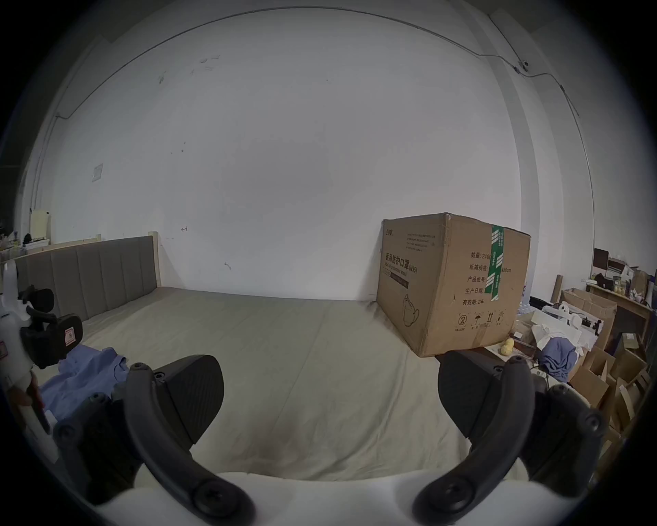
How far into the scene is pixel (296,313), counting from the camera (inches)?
36.0 inches

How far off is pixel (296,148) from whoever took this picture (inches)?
39.8 inches

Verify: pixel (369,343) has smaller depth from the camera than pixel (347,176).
yes

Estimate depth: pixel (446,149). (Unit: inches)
41.1 inches

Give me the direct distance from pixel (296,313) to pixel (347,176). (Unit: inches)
31.9 inches

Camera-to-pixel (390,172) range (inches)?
42.0 inches

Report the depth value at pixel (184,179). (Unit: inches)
38.4 inches

